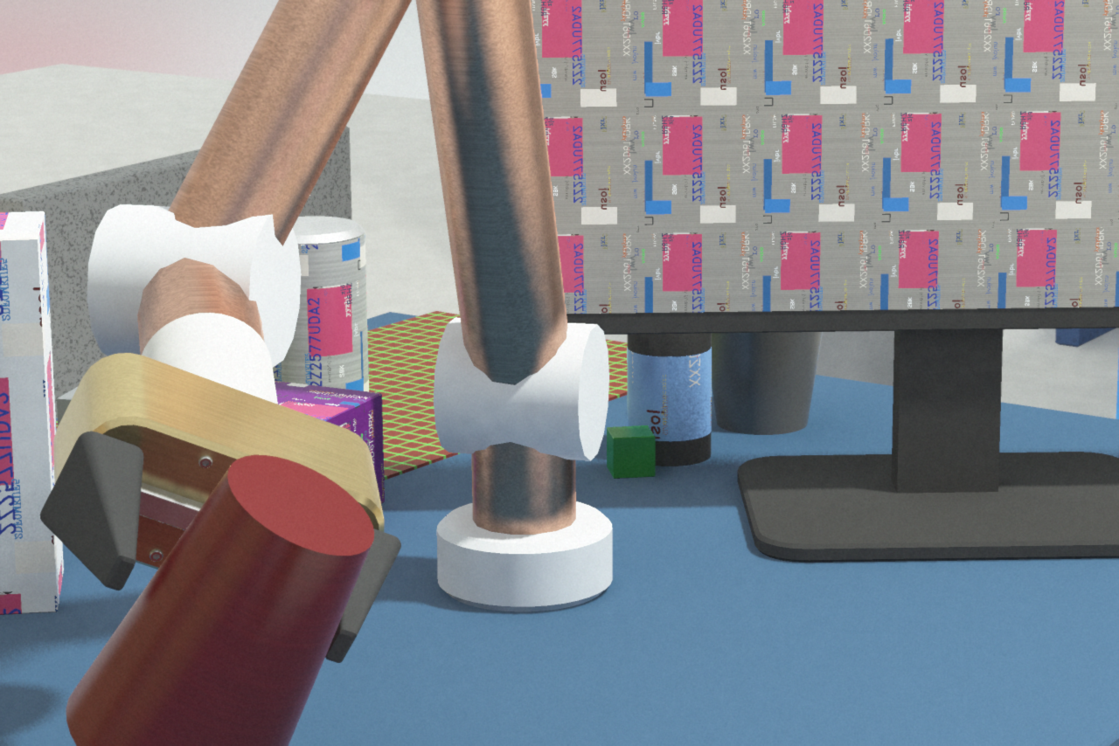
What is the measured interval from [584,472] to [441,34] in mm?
421

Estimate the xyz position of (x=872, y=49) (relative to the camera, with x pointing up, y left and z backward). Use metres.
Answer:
(0.168, -0.162, -1.513)

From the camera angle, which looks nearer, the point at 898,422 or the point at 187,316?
the point at 187,316

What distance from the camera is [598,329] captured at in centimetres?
143.5

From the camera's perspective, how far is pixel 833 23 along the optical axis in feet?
4.952

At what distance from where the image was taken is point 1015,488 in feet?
5.214

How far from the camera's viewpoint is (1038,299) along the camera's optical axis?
154.8cm

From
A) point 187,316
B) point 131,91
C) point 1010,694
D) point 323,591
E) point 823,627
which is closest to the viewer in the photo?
point 323,591

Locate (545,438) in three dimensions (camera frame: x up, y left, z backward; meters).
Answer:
(-0.032, 0.007, -1.414)

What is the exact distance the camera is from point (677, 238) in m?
1.536

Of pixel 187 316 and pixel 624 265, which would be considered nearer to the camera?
pixel 187 316

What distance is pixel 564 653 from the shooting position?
4.490 feet

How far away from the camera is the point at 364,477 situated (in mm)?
1117

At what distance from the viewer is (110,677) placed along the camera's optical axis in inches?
40.43

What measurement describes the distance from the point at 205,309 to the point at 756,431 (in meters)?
0.613

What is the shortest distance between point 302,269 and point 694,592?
0.374m

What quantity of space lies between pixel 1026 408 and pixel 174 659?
891mm

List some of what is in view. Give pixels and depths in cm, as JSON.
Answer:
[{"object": "bottle", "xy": [671, 394], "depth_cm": 166.3}]
